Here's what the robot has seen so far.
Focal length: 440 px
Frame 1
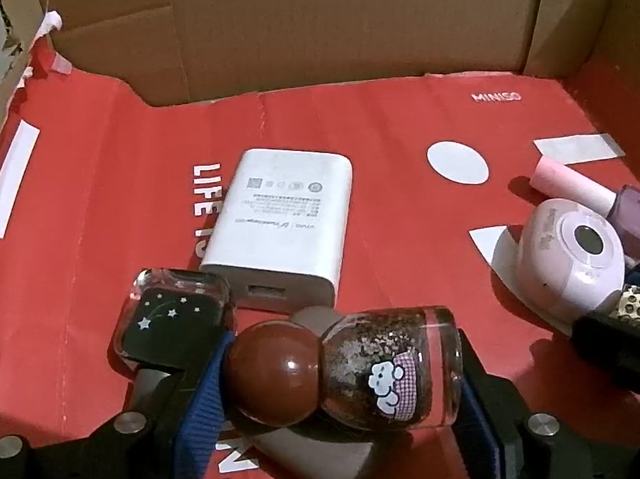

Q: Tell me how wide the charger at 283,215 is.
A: About 4.4 cm across.
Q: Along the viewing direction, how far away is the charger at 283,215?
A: I'd estimate 14.5 cm.
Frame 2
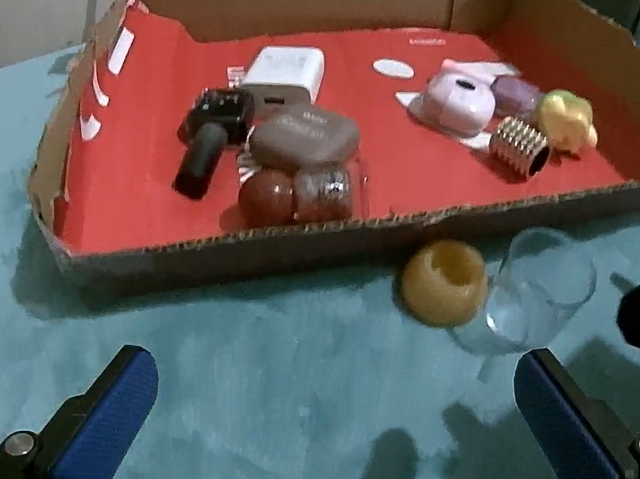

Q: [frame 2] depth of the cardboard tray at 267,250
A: The cardboard tray at 267,250 sits about 15.4 cm away.
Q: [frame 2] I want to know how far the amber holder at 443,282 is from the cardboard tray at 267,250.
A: Best guess: 6.8 cm.
